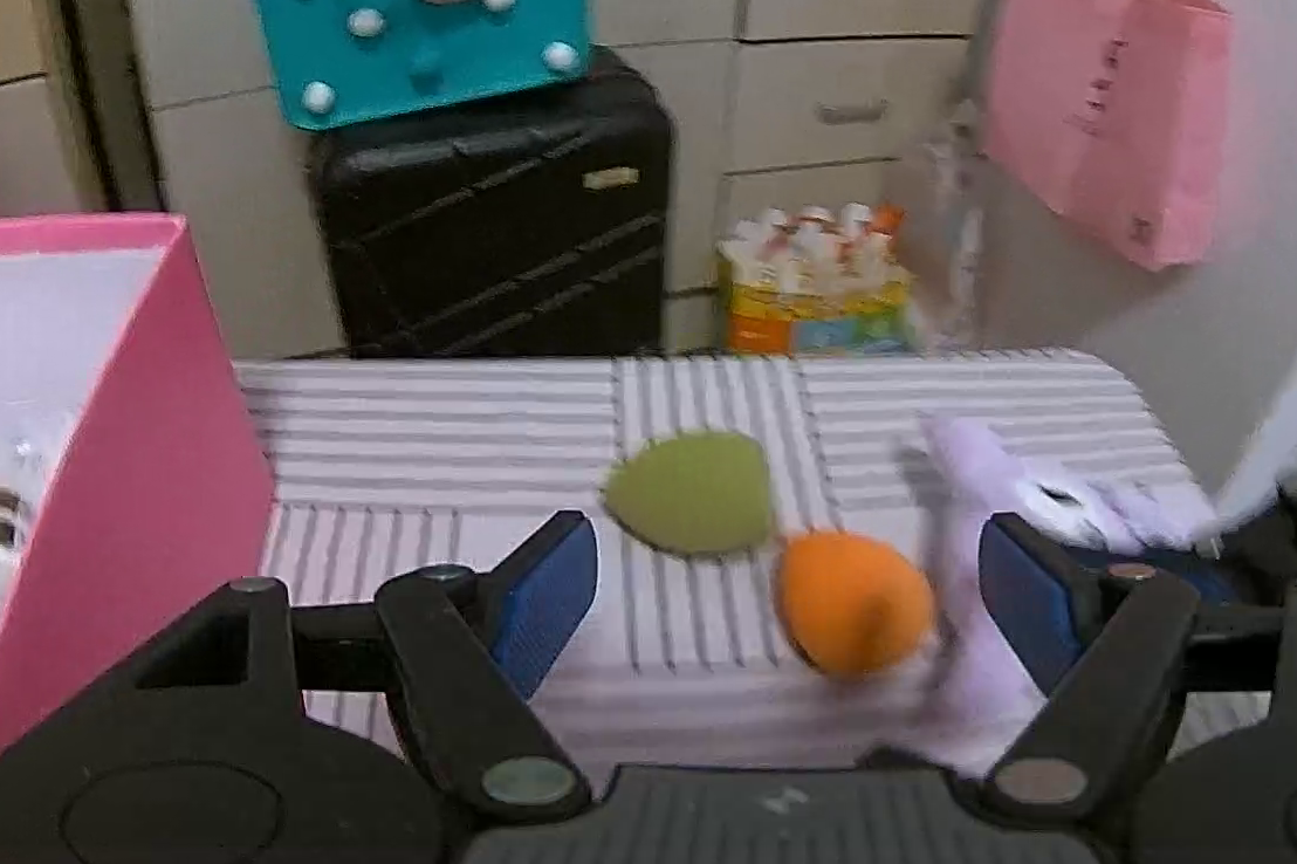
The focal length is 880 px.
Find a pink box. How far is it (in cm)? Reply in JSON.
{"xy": [70, 323], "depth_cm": 19.9}
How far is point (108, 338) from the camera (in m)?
0.205
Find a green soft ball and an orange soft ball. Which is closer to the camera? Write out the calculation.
Green soft ball: pixel (695, 498), depth ≈ 25.9 cm
Orange soft ball: pixel (858, 608), depth ≈ 23.1 cm
Depths: 23.1 < 25.9
Closer: orange soft ball
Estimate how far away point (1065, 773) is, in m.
0.060
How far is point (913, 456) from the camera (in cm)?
32.0
